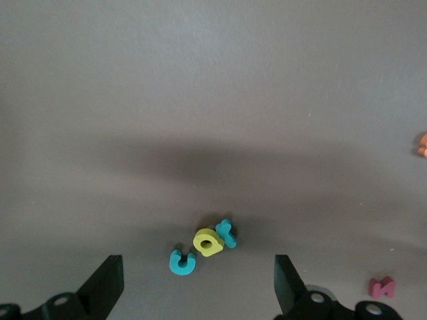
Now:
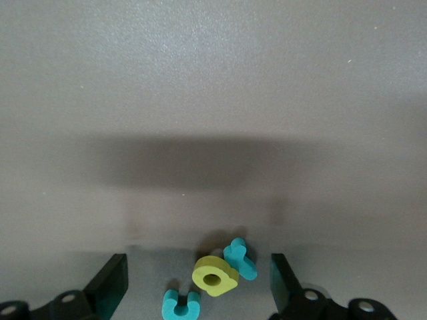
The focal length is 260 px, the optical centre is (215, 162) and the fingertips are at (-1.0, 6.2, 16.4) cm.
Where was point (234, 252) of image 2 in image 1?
[223, 227]
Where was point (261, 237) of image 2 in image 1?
[242, 219]
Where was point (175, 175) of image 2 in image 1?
[188, 172]
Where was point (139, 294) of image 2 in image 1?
[153, 251]
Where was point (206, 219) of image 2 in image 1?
[206, 204]
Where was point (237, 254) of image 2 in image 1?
[225, 229]
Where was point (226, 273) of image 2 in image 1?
[216, 240]
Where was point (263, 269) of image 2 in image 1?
[240, 242]
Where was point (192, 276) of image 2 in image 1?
[193, 240]
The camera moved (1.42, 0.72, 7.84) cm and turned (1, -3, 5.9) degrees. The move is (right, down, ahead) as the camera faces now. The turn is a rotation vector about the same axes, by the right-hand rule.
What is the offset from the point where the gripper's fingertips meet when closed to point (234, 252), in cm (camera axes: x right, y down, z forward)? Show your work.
In image 1: (223, 227)
Lens distortion: small
Without the rotation = (223, 227) rotated by (-1, 3, -5.9) degrees = (244, 230)
Shift in y = 230 - 252 = -22 px
Pixels from centre = 230 - 162 = 68 px
Depth = (focal length · move down - pixels from centre · move ahead) / shift = (260 · 0.72 - 68 · 7.84) / (-22) = (187.2 - 533.12) / (-22) = -345.92 / (-22) = 15.7 cm
Right of the camera = (x - centre x) · depth / focal length = (234 - 215) · 15.7 / 260 = 1.1 cm
Down from the camera = (y - centre y) · depth / focal length = (252 - 162) · 15.7 / 260 = 5.4 cm
Offset = (right, down, depth) - fingertips = (1.1, 5.4, 15.7) - (-1.0, 6.2, 16.4) = (2.1, -0.8, -0.7) cm
Between the fingers? maybe
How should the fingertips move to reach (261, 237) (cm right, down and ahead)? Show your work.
In image 1: (242, 219)
Lens distortion: small
Without the rotation = (242, 219) rotated by (-1, 3, -5.9) degrees = (262, 220)
Shift in y = 220 - 237 = -17 px
Pixels from centre = 220 - 162 = 58 px
Depth = (focal length · move down - pixels from centre · move ahead) / shift = (260 · 0.72 - 58 · 7.84) / (-17) = (187.2 - 454.72) / (-17) = -267.52 / (-17) = 15.7 cm
Right of the camera = (x - centre x) · depth / focal length = (261 - 215) · 15.7 / 260 = 2.8 cm
Down from the camera = (y - centre y) · depth / focal length = (237 - 162) · 15.7 / 260 = 4.5 cm
Offset = (right, down, depth) - fingertips = (2.8, 4.5, 15.7) - (-1.0, 6.2, 16.4) = (3.8, -1.7, -0.7) cm
Between the fingers? maybe
